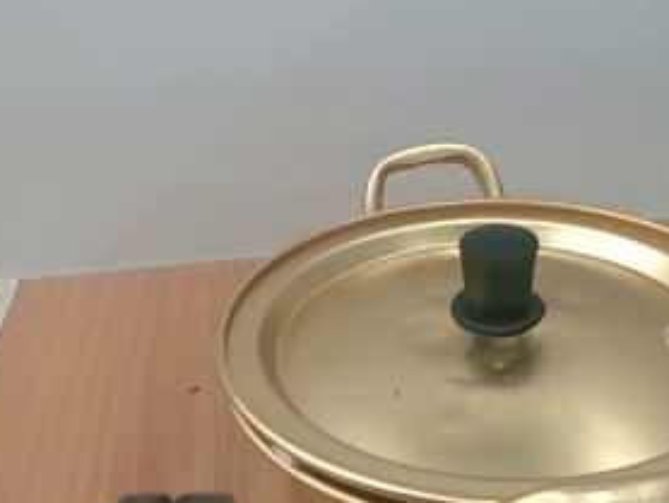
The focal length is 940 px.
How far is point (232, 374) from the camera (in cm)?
27.4
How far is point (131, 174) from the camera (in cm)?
47.7
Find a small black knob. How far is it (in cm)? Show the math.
Pixel: (499, 302)
Edges: (498, 225), (498, 335)
Size in pixels = 335 - 225 = 110 px
Actual size ≈ 3.3 cm
Depth = focal length × actual size / size in pixels = 940 × 3.3 / 110 = 28.2 cm
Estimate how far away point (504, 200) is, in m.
0.351
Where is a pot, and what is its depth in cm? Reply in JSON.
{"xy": [516, 403], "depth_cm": 25.2}
